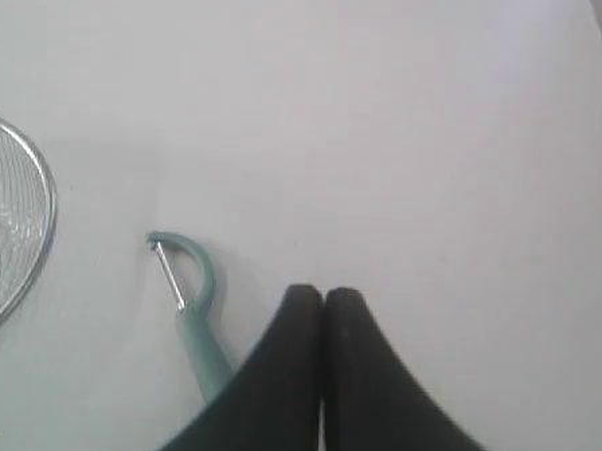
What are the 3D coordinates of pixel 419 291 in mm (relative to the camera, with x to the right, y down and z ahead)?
(77, 43, 433)

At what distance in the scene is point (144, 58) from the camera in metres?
0.532

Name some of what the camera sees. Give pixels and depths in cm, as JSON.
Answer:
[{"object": "peeler", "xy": [190, 295], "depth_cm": 43.0}, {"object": "basket", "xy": [32, 206], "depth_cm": 41.8}]

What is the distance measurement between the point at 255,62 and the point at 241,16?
0.056 m

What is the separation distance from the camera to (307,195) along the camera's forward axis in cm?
46.8

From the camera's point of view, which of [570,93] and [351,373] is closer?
[351,373]

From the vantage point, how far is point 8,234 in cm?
43.5

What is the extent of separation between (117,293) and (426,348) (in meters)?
0.196

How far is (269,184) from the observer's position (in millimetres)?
472

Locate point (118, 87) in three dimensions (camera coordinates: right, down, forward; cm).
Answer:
(-14.2, -10.8, 51.5)

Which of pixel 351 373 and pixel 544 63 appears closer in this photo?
pixel 351 373

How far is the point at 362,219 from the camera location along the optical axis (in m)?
0.459

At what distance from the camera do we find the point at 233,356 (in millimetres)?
411

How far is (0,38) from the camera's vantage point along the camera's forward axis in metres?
0.541

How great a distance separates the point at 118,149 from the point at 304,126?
5.39 inches

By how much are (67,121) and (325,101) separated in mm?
194

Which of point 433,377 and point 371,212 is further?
point 371,212

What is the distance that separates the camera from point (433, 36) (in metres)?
0.548
